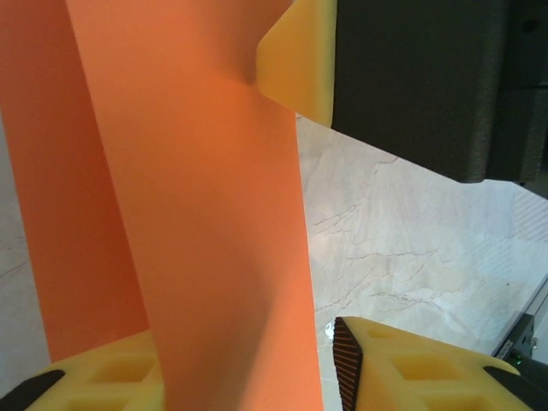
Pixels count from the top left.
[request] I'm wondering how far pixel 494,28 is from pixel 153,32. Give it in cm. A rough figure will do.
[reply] 8
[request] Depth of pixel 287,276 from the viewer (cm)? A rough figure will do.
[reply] 13
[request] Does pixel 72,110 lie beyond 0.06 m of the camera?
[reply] yep
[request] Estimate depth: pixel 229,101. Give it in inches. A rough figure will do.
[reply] 4
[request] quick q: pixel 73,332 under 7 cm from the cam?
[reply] nope
